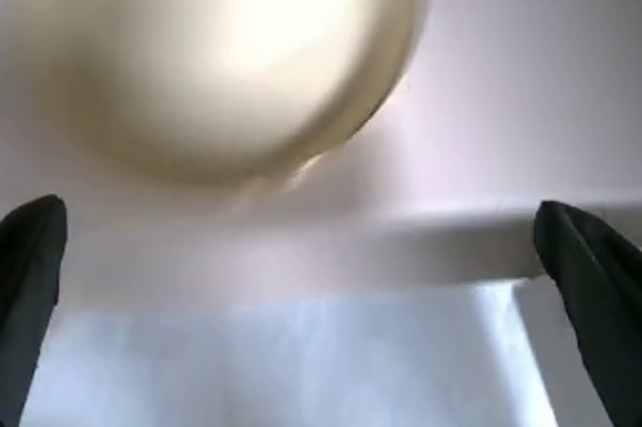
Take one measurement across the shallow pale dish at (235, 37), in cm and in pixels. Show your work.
Actual size ≈ 17.2 cm
Endpoints: (19, 37), (416, 37)
Apparent size = 416 − 19 = 397 px
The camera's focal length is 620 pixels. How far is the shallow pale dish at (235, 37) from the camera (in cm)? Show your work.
Depth = focal length × actual size / apparent size = 620 × 17.2 / 397 = 26.9 cm
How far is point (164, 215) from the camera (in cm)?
26.0
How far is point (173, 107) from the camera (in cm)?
26.7
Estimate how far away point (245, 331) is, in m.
0.638
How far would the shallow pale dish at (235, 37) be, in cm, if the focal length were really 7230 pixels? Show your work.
Depth = focal length × actual size / apparent size = 7230 × 17.2 / 397 = 313.2 cm
